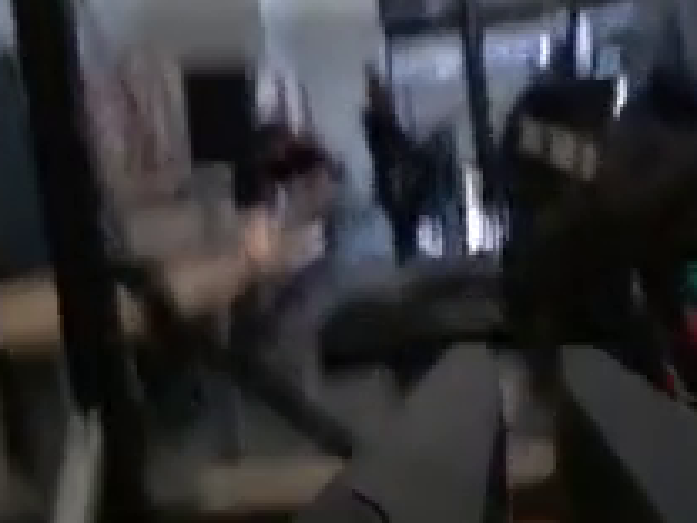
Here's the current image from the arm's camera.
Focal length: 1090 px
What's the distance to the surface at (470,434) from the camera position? 8.4 cm
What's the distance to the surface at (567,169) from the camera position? 59.6 cm
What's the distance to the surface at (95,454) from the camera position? 78.0 cm
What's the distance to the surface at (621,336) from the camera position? 70.8 cm
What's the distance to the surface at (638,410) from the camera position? 8.9 cm
